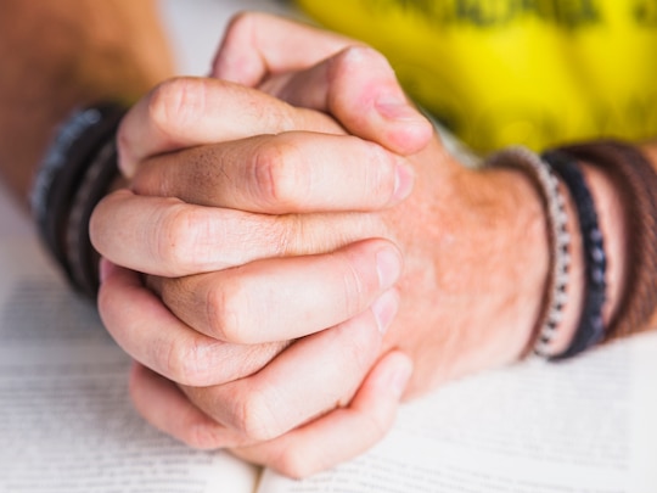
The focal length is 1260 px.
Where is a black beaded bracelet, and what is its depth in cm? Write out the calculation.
Position in the image: (591, 256)
Edge pixels: (572, 158), (591, 346)
Size in pixels = sqrt((591 - 572)^2 + (346 - 158)^2) = 189 px
Physical size: about 5.7 cm
Depth = focal length * physical size / size in pixels = 1260 * 5.7 / 189 = 38.0 cm
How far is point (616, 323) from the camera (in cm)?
38.2
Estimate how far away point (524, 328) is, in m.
0.387
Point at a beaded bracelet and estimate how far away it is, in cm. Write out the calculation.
Position in the image: (555, 239)
Edge pixels: (531, 151), (550, 353)
Size in pixels = sqrt((550 - 531)^2 + (353 - 151)^2) = 203 px
Physical size: about 6.1 cm
Depth = focal length * physical size / size in pixels = 1260 * 6.1 / 203 = 37.9 cm
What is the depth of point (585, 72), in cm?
47.9
